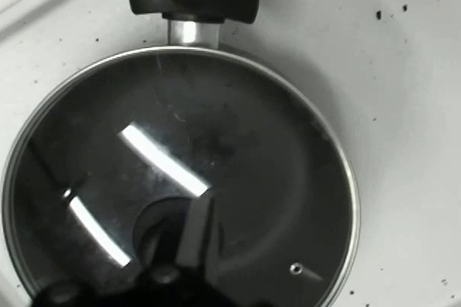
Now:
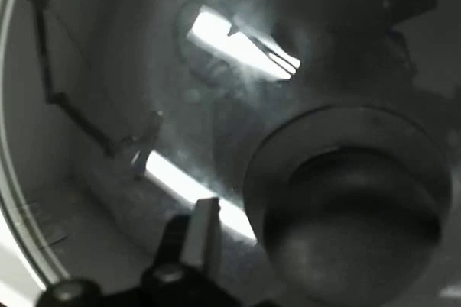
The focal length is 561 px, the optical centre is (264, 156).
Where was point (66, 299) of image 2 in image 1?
on the gripper
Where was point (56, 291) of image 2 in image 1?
on the gripper
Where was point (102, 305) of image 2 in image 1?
on the gripper
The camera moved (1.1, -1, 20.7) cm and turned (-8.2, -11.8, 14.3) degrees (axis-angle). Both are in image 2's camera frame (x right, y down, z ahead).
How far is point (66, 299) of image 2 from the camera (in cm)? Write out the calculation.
In image 1: it moves with the camera, so can't triangulate
Estimated depth ≈ 10.6 cm
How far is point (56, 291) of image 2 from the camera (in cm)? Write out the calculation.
In image 1: it moves with the camera, so can't triangulate
Estimated depth ≈ 10.8 cm
